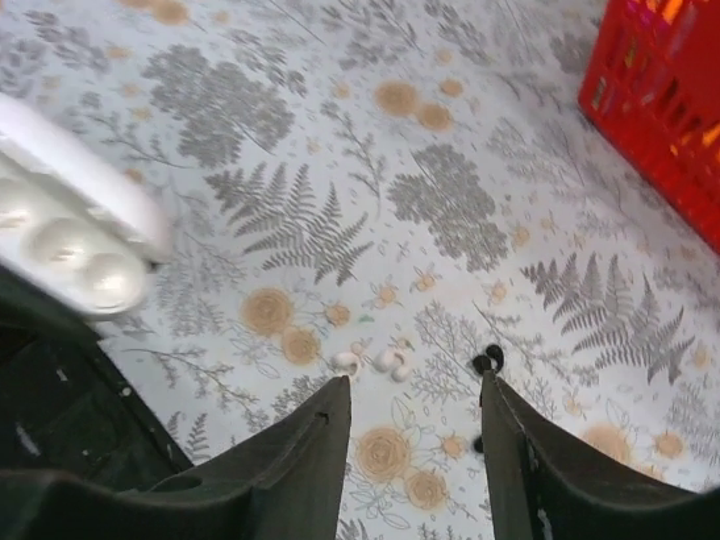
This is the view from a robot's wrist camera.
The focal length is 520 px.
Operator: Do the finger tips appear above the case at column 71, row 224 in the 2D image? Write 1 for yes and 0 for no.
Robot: 0.
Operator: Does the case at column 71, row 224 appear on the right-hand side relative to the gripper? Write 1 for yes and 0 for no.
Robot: 0
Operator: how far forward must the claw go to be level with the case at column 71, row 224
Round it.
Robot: 3 cm.
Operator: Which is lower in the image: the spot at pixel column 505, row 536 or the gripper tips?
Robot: The spot at pixel column 505, row 536.
